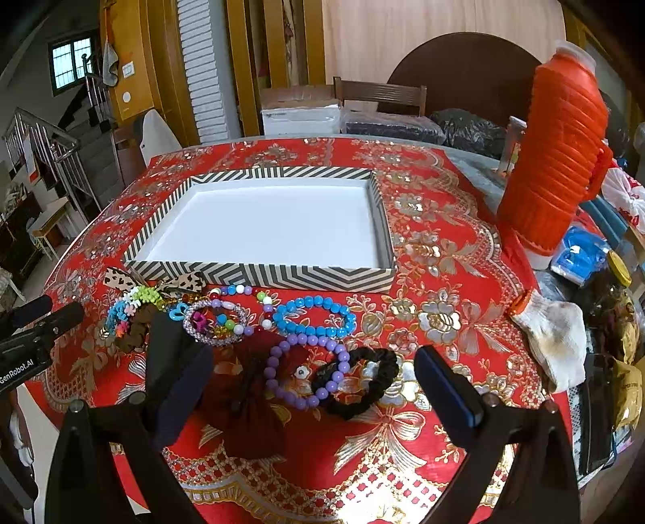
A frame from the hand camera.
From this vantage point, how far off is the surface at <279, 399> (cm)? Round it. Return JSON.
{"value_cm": 18}
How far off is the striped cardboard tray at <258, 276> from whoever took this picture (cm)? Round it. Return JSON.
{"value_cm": 24}
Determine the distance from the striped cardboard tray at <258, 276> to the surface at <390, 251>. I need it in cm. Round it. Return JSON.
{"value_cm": 14}
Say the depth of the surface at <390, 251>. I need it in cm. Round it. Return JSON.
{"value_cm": 24}
